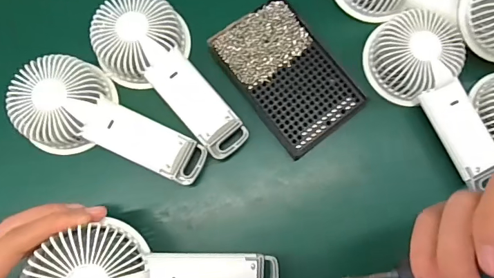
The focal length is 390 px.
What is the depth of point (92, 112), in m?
0.33
